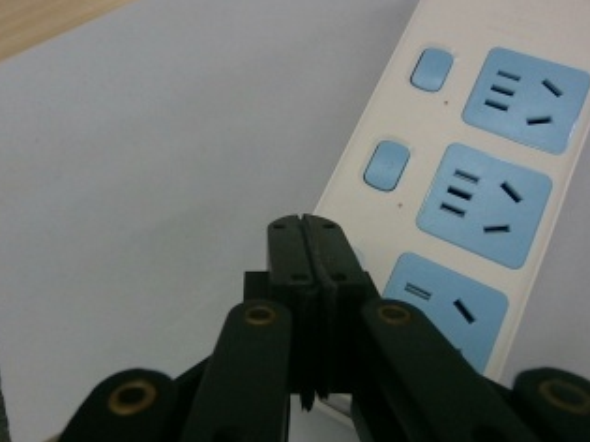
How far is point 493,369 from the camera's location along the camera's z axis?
12.1 cm

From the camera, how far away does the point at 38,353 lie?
160 mm

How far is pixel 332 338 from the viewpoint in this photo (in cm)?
7.9

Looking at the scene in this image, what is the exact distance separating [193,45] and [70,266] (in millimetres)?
121

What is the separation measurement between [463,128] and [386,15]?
85mm

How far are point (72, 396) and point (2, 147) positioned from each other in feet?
0.413

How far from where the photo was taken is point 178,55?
19.8cm

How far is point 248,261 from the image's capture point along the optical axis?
16.5 cm

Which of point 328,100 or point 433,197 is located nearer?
point 433,197

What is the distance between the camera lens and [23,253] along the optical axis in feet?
0.567

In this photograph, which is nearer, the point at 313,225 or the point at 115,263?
the point at 313,225

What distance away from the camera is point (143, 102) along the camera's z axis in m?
0.191

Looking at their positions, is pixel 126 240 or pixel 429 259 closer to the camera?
pixel 429 259

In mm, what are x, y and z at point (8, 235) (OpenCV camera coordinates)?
(-132, 6, 176)

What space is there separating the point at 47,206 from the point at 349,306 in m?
0.161

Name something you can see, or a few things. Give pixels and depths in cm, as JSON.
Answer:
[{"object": "strip", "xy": [478, 184], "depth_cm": 13.7}]

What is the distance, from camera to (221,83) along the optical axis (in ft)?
0.627

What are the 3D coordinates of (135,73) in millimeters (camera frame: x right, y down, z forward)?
(-80, -74, 197)
